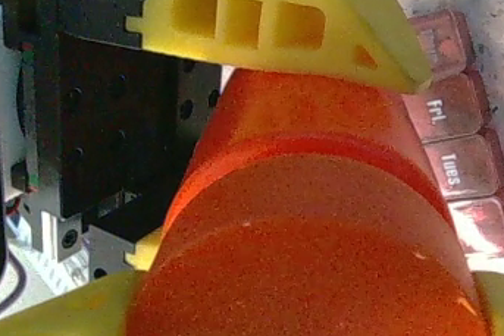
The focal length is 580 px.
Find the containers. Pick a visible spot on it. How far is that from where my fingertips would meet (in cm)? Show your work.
Where the fingertips would meet: pixel (311, 305), depth: about 9.3 cm
Containers: pixel (463, 131), depth: about 25.8 cm
Forward = object depth - fingertip depth = 25.8 - 9.3 = 16.5 cm
Right of the fingertips: about 7.0 cm
Down from the fingertips: about -1.7 cm
Total distance = sqrt(forward^2 + right^2 + down^2) = sqrt(16.5^2 + 7.0^2 + (-1.7)^2) = 18.0 cm
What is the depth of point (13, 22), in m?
0.14
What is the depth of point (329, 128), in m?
0.09
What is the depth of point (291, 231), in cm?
7.0
